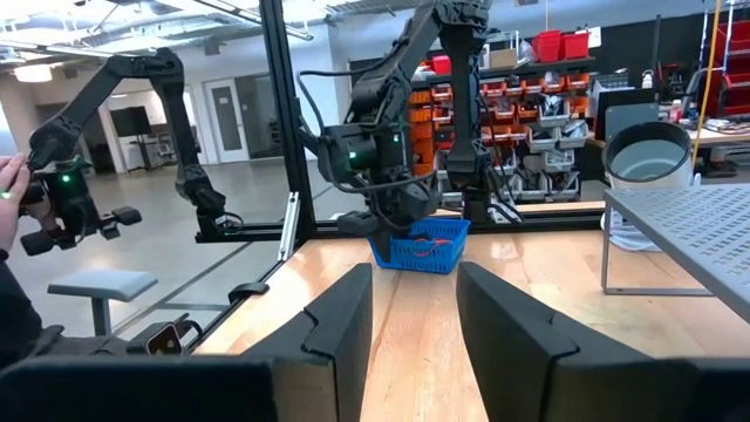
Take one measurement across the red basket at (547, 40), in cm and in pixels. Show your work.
Real size: about 15.6 cm
Edge pixels: (546, 32), (546, 61)
Apparent size = 61 - 32 = 29 px
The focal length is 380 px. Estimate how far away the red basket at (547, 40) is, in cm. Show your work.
Distance from the camera = focal length * real size / apparent size = 380 * 15.6 / 29 = 204.4 cm
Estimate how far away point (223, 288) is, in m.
2.43
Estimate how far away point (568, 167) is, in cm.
219.2
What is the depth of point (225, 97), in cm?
480.0
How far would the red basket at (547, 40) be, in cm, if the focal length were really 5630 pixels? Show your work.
Distance from the camera = focal length * real size / apparent size = 5630 * 15.6 / 29 = 3028.6 cm
